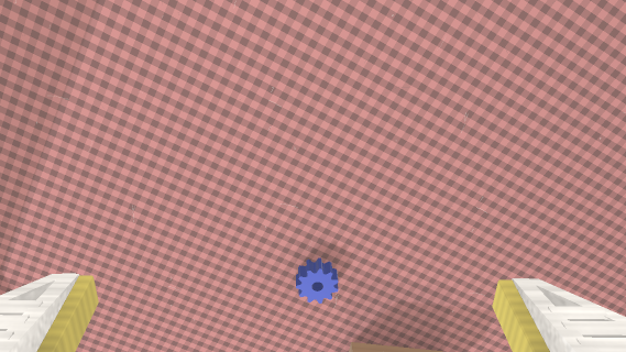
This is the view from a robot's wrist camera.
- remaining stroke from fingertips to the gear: 274 mm
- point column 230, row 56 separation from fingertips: 297 mm
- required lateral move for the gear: Right
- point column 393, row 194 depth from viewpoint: 420 mm
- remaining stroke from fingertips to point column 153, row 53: 290 mm
